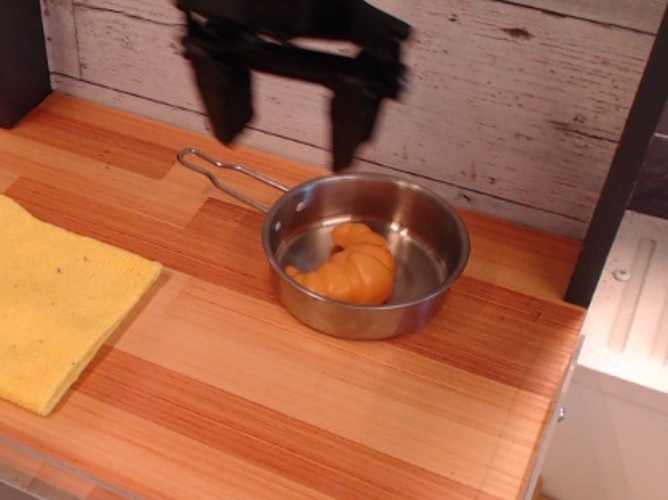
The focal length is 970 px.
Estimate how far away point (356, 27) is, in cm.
37.5
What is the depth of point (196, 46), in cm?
40.7
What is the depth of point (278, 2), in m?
0.37
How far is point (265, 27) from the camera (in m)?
0.38
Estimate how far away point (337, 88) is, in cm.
38.4
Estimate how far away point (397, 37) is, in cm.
36.8
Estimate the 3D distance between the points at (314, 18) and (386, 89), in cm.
4.0
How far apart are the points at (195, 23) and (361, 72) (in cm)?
7.9
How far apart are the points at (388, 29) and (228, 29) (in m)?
0.07
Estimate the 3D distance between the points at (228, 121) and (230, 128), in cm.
0.4
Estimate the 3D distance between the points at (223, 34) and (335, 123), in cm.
6.2
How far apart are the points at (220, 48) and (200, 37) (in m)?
0.01
